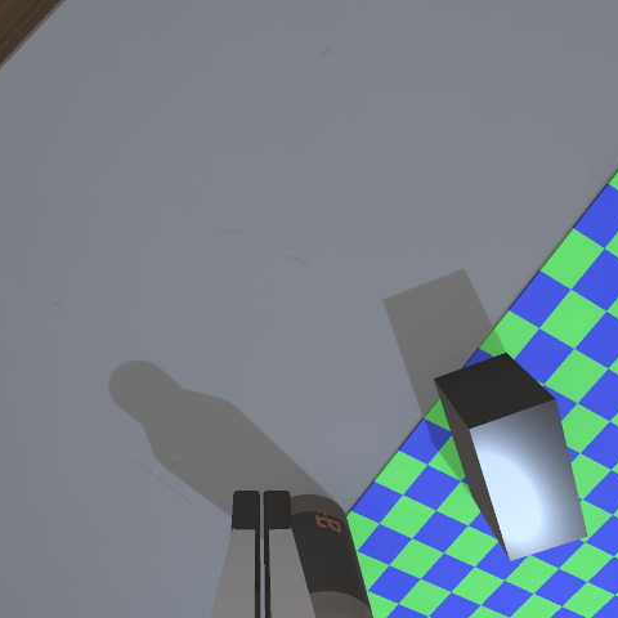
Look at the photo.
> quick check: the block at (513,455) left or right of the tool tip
right
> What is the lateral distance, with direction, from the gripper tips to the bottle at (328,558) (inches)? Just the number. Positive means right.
1.5
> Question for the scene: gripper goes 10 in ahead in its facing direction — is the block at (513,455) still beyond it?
Nope.
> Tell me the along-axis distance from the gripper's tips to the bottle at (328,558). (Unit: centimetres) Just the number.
13.7
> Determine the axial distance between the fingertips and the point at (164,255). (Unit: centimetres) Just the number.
18.3
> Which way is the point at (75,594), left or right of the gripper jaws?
left
